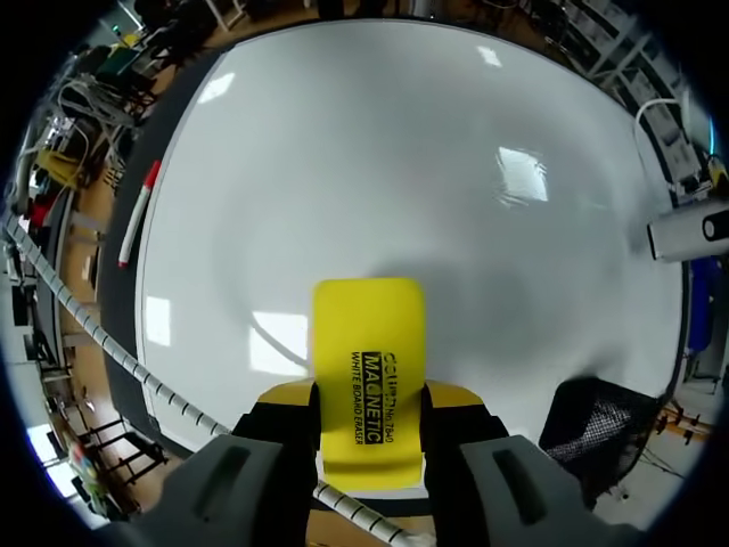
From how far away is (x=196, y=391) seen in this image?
0.166m

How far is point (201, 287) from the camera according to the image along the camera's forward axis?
17.3 centimetres

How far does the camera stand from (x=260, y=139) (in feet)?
0.595

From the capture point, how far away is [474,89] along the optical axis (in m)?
0.177

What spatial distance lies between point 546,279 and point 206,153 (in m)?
0.347

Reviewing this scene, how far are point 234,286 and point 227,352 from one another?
0.056m

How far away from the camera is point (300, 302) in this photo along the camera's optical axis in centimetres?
16.8

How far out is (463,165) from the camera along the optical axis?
171 millimetres

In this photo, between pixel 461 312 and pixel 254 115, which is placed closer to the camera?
pixel 461 312

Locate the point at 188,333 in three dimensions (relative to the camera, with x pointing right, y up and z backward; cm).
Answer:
(-16.7, -5.0, -17.0)

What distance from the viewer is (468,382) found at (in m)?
0.159

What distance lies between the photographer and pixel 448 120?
6.90 inches

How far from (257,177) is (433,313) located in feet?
0.594

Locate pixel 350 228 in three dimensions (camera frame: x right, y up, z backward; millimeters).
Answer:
(-15, 36, -171)

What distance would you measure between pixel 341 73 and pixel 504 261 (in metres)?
0.246

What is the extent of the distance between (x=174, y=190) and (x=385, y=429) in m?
0.286

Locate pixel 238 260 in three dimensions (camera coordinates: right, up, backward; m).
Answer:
(-0.106, 0.015, -0.173)

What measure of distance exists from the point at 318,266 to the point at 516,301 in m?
0.153

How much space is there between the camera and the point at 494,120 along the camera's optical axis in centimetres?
17.4

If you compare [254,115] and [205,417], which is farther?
[254,115]
